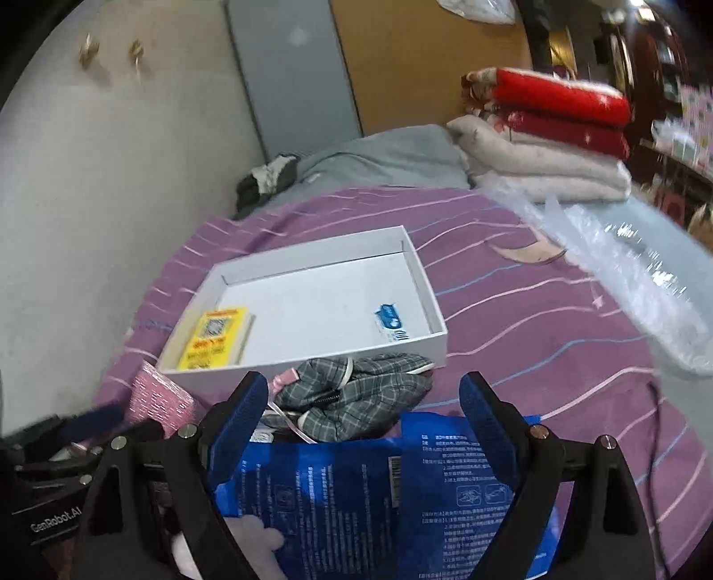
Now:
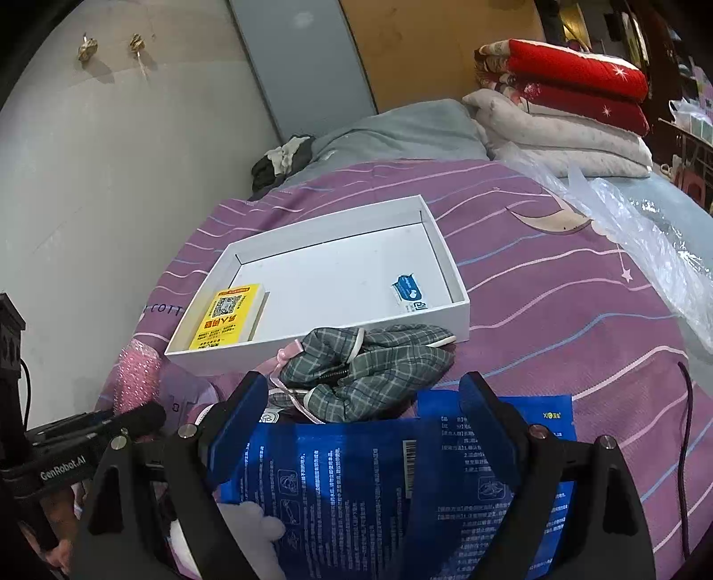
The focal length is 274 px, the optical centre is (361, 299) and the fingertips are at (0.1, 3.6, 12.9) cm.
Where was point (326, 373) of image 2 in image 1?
[319, 398]
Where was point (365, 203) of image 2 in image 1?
[350, 231]
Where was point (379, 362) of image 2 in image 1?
[366, 388]
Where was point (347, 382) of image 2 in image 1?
[338, 407]
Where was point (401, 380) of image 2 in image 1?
[386, 404]
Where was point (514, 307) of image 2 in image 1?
[489, 334]
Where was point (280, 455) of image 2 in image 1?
[276, 471]
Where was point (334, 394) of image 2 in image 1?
[326, 417]
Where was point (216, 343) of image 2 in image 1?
[206, 364]
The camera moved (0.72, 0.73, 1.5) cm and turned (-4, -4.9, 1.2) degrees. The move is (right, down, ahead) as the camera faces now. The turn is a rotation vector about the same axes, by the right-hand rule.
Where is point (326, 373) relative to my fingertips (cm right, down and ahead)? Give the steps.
In image 1: (319, 398)
Lens distortion: small
Corrected for the turn = (319, 398) rotated by (4, 4.9, -1.2) degrees = (345, 377)
Disparity in x = 345 - 326 = 19 px
Pixels from centre = 345 - 361 = -16 px
Depth = (focal length * move right - pixels from centre * move ahead) / disparity = (274 * 0.72 - (-16) * 1.5) / 19 = (197.28 - (-24)) / 19 = 221.28 / 19 = 11.6 cm
Right of the camera = (x - centre x) * depth / focal length = (326 - 361) * 11.6 / 274 = -1.5 cm
Down from the camera = (y - centre y) * depth / focal length = (373 - 299) * 11.6 / 274 = 3.1 cm
From the fingertips = (right, down, depth) - fingertips = (-1.5, 3.1, 11.6) - (0.1, 3.6, 12.9) = (-1.6, -0.5, -1.3) cm
Between the fingers? yes
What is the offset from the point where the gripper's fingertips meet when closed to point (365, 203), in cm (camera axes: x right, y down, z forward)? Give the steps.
In image 1: (350, 231)
Lens distortion: small
Corrected for the turn = (350, 231) rotated by (4, 4.9, -1.2) degrees = (372, 210)
Disparity in x = 372 - 365 = 7 px, too small to triangulate
Estimated depth: about 34.0 cm
Right of the camera: about 0.5 cm
Down from the camera: about -12.5 cm
From the fingertips = (right, down, depth) - fingertips = (0.5, -12.5, 34.0) - (0.1, 3.6, 12.9) = (0.4, -16.1, 21.1) cm
Between the fingers? no
